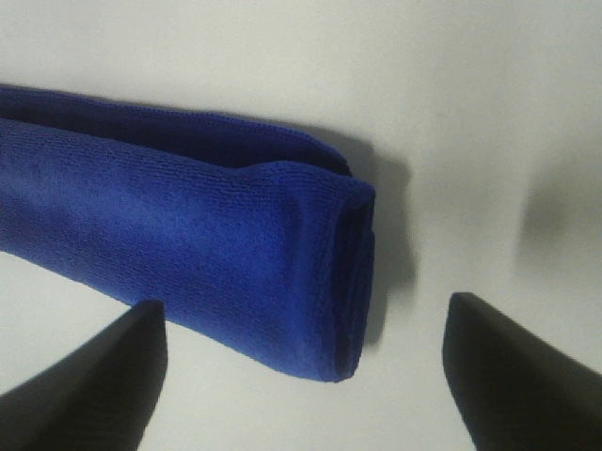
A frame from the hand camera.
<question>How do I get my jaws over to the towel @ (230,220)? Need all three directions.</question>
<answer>2.4 centimetres left, 1.0 centimetres up, 5.0 centimetres forward</answer>
